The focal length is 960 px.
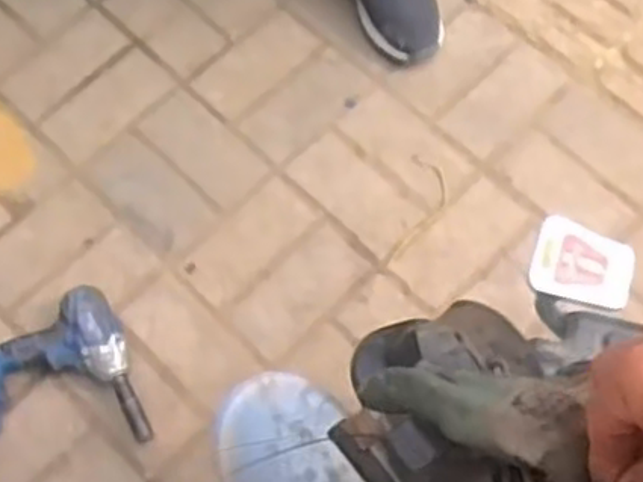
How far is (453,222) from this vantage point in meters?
1.25

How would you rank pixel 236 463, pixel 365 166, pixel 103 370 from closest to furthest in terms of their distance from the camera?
pixel 236 463
pixel 103 370
pixel 365 166

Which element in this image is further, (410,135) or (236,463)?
(410,135)

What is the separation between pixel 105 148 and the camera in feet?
4.26

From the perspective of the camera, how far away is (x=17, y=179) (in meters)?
1.29

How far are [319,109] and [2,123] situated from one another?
436 millimetres

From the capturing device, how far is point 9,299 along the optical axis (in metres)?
1.22

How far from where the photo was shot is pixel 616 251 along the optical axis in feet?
2.55

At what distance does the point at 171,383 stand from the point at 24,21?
576mm

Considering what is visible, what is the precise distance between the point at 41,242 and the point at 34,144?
14.7cm

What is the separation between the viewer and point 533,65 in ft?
4.40

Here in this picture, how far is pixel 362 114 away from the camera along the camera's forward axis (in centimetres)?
130.9

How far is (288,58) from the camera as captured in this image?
4.413 feet

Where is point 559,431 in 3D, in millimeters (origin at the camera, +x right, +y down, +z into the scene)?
(111, 89, 451)

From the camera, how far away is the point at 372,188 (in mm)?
1267

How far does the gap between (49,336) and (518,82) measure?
0.71 meters

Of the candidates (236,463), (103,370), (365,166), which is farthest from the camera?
(365,166)

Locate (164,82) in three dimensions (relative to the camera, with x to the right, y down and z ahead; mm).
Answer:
(-219, -220, 1331)

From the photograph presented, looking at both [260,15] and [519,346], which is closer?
[519,346]

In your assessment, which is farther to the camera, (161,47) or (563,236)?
(161,47)

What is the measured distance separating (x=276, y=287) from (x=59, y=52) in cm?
47.1

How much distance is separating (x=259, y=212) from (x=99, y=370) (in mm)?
294

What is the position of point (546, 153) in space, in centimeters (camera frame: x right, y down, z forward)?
(29.7, -11.6, 127.4)
